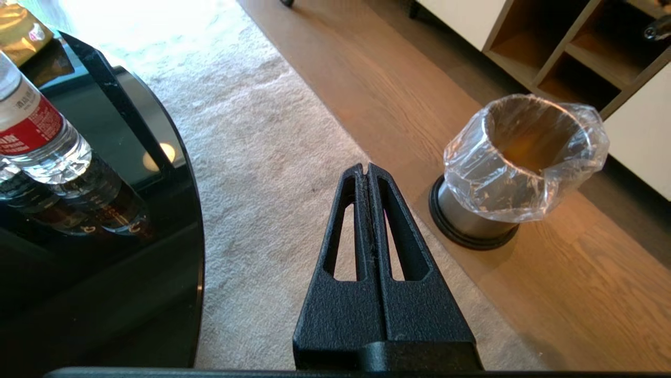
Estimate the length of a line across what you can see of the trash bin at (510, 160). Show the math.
Real span: about 21.9 cm
Edges: (473, 116), (551, 209)
Span in the image = sqrt((551 - 473)^2 + (209 - 116)^2) = 121 px
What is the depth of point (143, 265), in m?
0.339
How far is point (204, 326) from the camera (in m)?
0.722
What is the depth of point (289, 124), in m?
1.012
